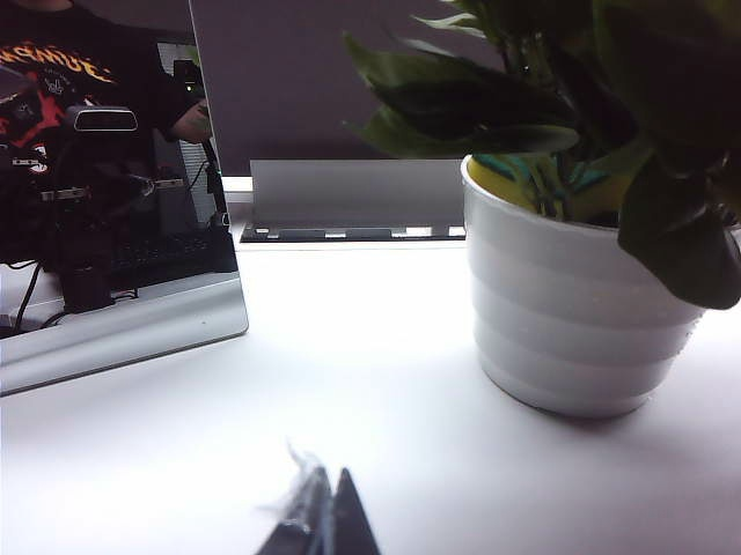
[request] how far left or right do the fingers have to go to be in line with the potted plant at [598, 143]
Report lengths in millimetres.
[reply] 88 millimetres right
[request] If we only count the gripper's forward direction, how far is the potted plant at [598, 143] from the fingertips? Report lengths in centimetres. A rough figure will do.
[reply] ~13 centimetres
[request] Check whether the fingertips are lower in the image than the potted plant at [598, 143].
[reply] yes
